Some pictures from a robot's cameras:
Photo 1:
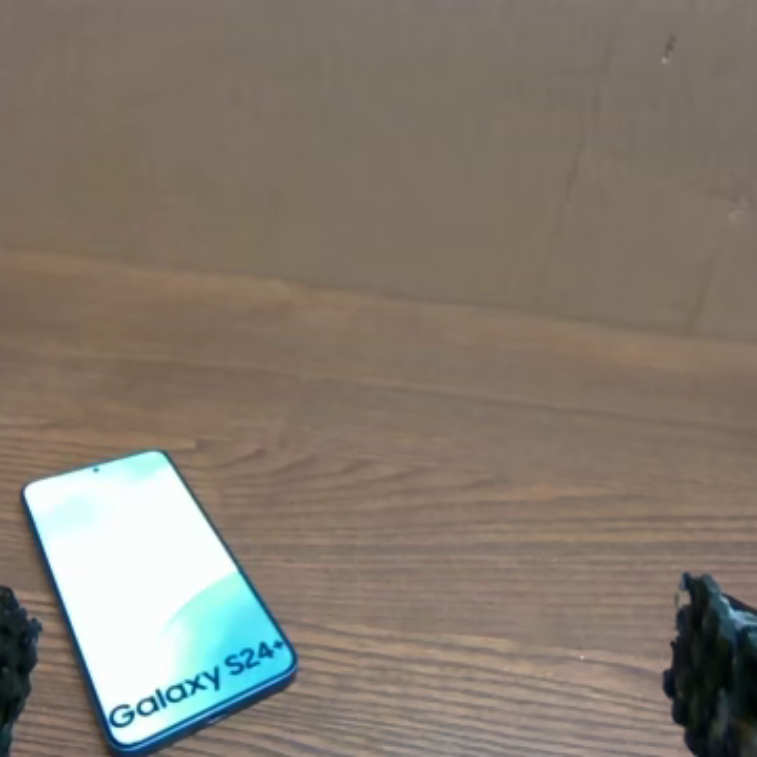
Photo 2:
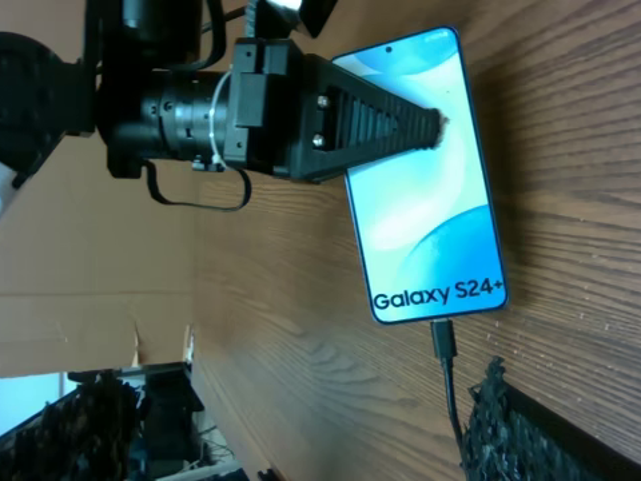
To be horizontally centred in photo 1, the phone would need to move right.
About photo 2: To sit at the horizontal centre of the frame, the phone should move left.
